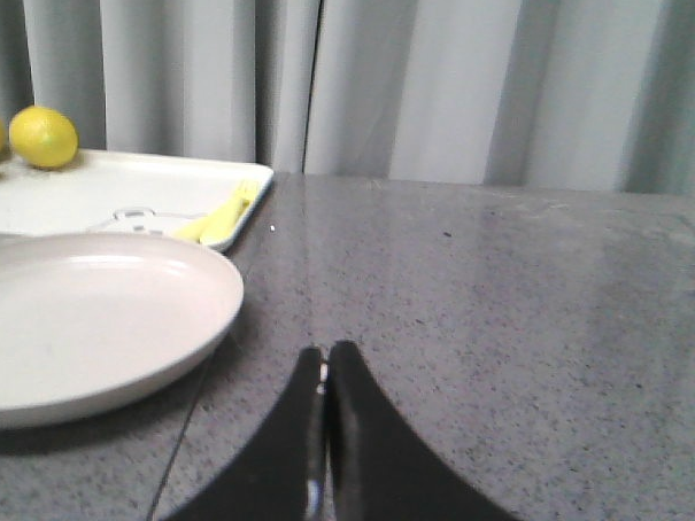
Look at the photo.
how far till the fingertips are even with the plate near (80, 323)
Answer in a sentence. Projected onto the approach axis, the distance from the fingertips to the plate near (80, 323) comes to 0.202 m.
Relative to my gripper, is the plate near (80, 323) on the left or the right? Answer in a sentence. In this image, the plate near (80, 323) sits on the gripper's left.
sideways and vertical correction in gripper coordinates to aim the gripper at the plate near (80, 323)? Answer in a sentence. Aligning the claw with the plate near (80, 323) in the tool frame takes 0.147 m left and 0.098 m down.
